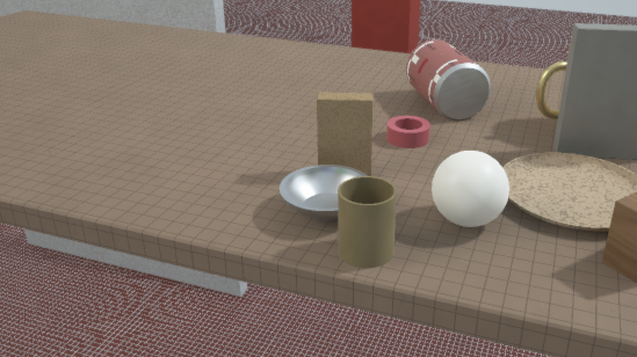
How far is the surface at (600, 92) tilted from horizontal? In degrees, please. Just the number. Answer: 90
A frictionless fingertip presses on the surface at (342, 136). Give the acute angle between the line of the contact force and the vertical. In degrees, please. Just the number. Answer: 90
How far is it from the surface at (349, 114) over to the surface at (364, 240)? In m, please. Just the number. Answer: 0.16
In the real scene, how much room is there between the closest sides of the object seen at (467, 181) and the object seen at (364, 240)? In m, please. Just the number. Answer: 0.05
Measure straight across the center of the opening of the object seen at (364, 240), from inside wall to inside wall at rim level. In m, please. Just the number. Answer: 0.04
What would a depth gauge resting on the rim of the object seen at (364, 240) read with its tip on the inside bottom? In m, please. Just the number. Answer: 0.05
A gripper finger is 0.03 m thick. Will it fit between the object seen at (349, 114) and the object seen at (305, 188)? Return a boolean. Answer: False
